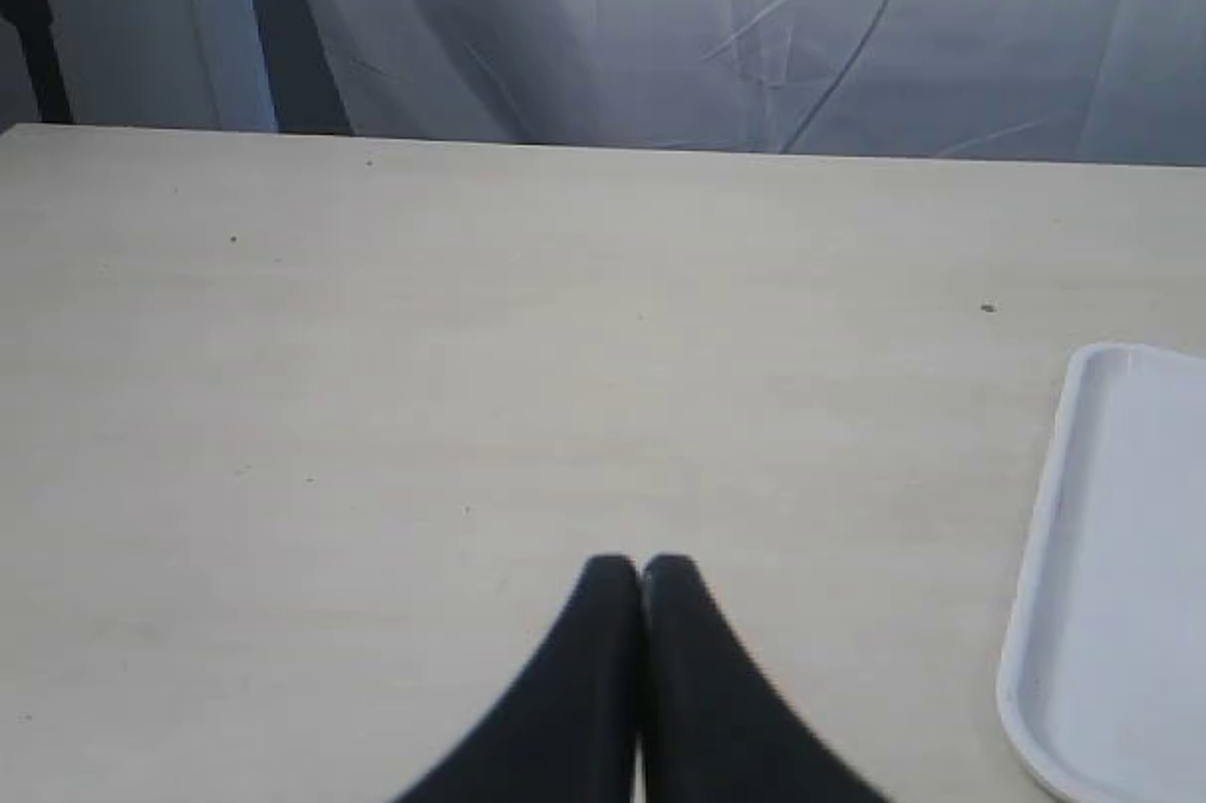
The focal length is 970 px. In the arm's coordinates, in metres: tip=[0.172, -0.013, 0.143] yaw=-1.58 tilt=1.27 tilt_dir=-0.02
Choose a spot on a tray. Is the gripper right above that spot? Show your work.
Tray: at (1113, 609)
Where the gripper would land: below the picture
Error right in the picture ≈ 0.173 m
Error up in the picture ≈ 0.143 m
Picture right, in the arm's axes = (cos(yaw), sin(yaw)) = (cos(-1.58), sin(-1.58)) = (-0.009, -1.000)
Picture up, in the arm's axes = (-sin(yaw), cos(yaw)) = (1.000, -0.009)
Move = error right · picture right + error up · picture up = 0.173 · (-0.009, -1.000) + 0.143 · (1.000, -0.009) = (0.141, -0.174) m
Goal = tip + move = (0.172, -0.013) + (0.141, -0.174) = (0.313, -0.187) m
Distance to move = √(0.141² + (-0.174)²) = 0.224 m
Lined up (within 0.02 m)? 0.224 ≥ 0.02, so no
